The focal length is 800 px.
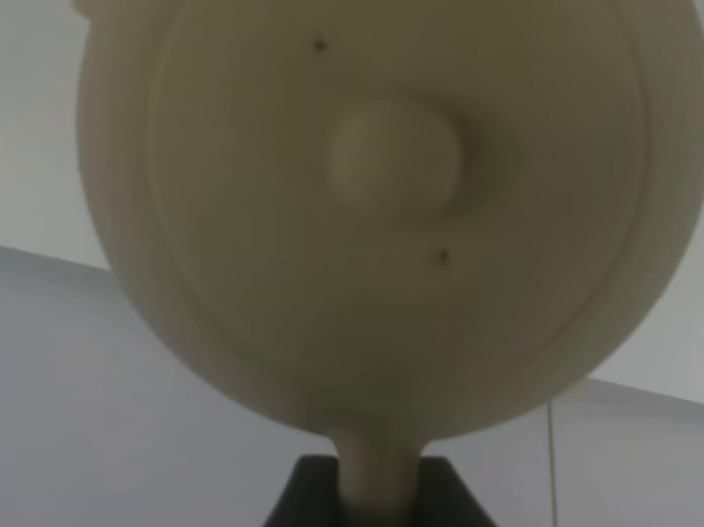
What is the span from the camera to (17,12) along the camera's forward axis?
0.880ft

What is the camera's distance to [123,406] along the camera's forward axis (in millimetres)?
411

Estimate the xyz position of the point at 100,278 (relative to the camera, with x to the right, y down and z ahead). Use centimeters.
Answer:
(-12.2, 0.7, 39.0)

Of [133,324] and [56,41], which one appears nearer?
[56,41]

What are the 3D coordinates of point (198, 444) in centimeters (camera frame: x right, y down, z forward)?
(-8.2, 9.6, 42.6)

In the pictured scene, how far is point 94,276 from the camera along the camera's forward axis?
389 mm

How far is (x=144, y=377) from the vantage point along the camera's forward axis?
41.1 centimetres

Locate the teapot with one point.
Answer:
(394, 185)

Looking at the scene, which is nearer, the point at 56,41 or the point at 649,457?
the point at 56,41

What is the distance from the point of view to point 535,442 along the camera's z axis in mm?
423

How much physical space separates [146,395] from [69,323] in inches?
2.14

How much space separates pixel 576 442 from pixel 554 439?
1.3 cm

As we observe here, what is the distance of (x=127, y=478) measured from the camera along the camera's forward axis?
0.419 metres

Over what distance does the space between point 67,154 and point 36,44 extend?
0.055 metres

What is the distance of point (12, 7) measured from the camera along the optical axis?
0.267 metres

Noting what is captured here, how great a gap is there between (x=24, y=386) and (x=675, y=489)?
1.131 feet

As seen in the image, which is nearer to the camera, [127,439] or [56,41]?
[56,41]

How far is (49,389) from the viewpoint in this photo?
0.400 m
